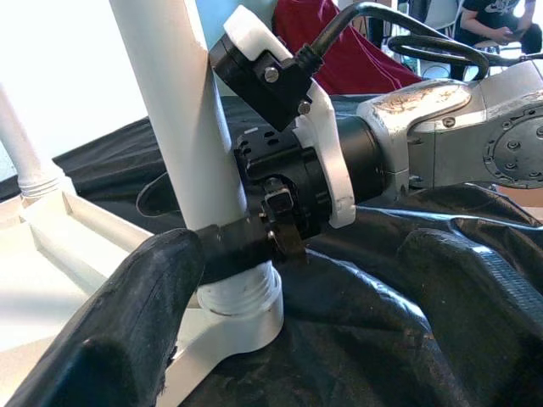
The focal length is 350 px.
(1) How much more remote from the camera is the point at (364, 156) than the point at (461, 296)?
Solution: 0.098 m.
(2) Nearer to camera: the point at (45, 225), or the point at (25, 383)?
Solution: The point at (25, 383).
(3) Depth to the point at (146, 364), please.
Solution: 0.065 m.
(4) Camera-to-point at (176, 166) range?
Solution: 0.167 m.
